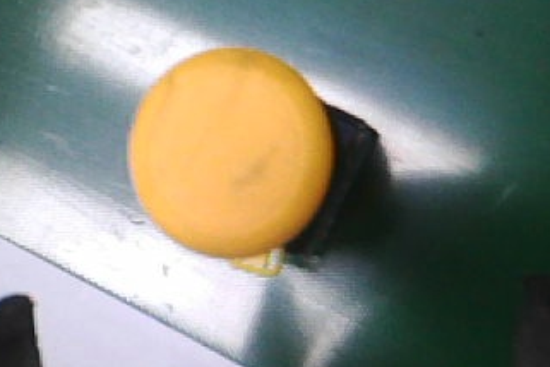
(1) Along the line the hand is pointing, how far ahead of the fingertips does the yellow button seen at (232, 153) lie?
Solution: The yellow button seen at (232, 153) is 43 mm ahead.
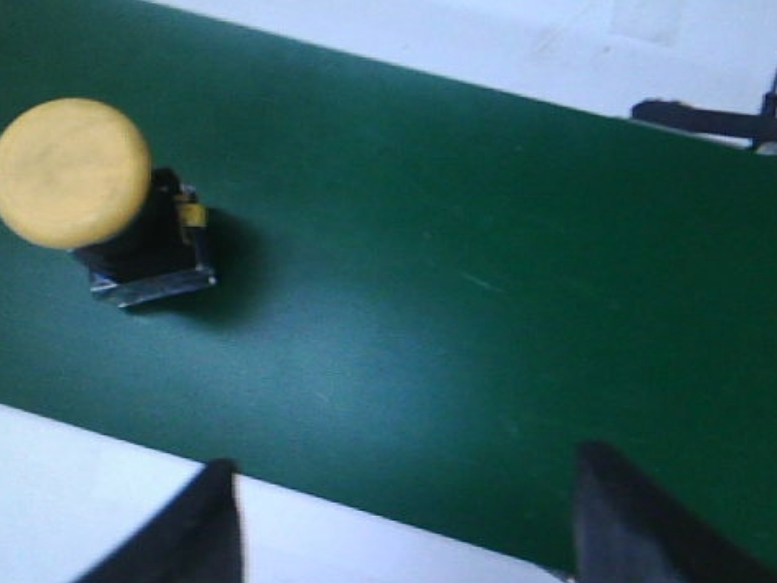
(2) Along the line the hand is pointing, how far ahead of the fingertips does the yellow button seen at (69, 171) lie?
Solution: The yellow button seen at (69, 171) is 91 mm ahead.
